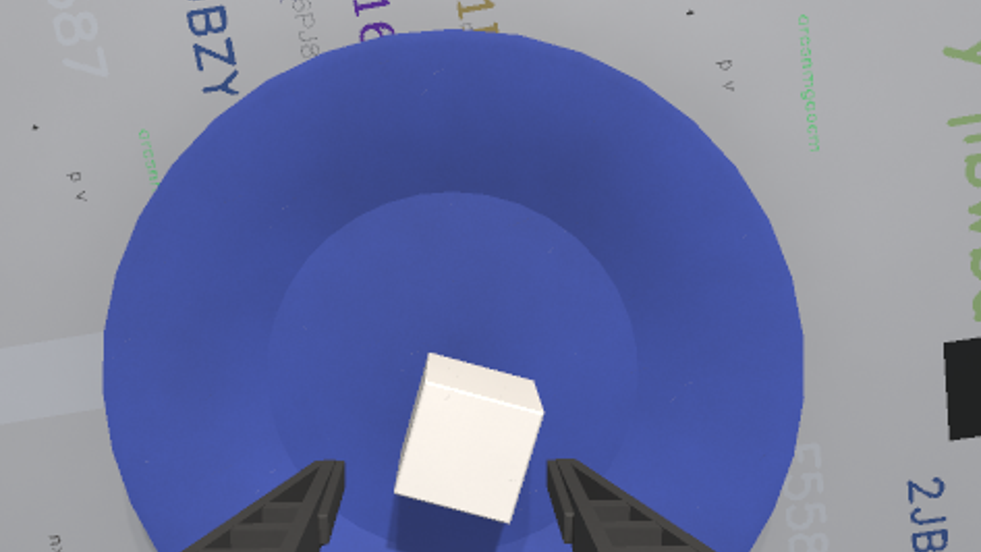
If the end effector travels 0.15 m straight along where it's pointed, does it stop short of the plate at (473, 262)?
nope
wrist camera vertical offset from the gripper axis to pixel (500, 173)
up: 0.054 m
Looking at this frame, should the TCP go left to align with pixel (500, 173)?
nope
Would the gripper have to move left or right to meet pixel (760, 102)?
right
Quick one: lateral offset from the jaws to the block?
right: 0.006 m
